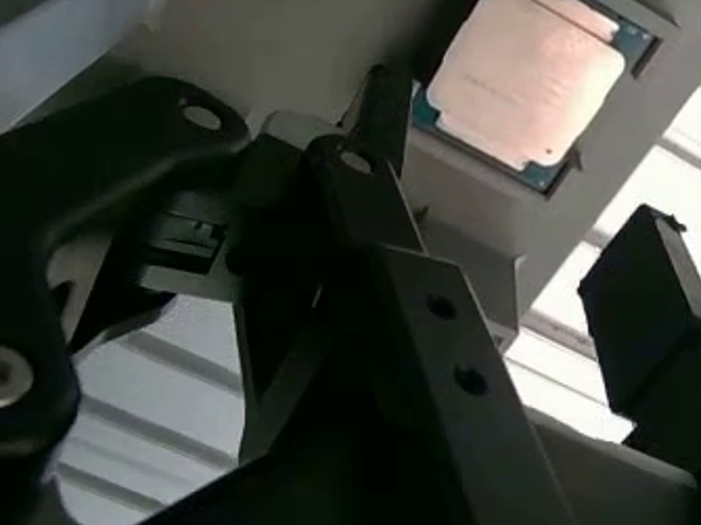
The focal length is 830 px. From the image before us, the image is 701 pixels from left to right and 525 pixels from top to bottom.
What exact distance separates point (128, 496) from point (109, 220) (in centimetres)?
28.8

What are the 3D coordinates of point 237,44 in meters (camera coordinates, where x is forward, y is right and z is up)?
(0.236, -0.031, 0.061)

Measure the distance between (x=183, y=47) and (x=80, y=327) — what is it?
15.5cm

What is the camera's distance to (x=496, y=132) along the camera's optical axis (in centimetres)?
22.4

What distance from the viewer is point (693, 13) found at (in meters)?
0.21

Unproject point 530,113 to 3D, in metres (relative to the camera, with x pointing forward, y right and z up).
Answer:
(0.219, 0.049, 0.040)

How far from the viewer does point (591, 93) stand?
0.21 meters

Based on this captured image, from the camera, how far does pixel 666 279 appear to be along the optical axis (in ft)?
0.42

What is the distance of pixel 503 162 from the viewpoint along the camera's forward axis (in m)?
0.23

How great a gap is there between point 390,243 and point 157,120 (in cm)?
3.2

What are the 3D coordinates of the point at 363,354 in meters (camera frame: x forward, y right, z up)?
(0.086, 0.001, -0.009)

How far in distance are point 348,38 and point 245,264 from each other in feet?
0.45

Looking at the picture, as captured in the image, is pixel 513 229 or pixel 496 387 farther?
pixel 513 229

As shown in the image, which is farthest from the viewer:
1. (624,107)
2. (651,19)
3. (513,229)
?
(513,229)

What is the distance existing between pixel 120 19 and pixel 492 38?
0.09 metres

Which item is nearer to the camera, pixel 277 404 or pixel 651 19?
pixel 277 404

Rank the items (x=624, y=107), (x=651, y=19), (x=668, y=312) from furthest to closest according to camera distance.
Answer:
(x=624, y=107) → (x=651, y=19) → (x=668, y=312)

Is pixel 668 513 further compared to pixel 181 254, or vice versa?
pixel 181 254

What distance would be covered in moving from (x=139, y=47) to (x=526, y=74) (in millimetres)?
110

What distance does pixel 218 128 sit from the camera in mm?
107

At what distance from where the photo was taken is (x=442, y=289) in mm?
89

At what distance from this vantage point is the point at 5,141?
0.297 feet

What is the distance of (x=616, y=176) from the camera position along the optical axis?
0.792 ft
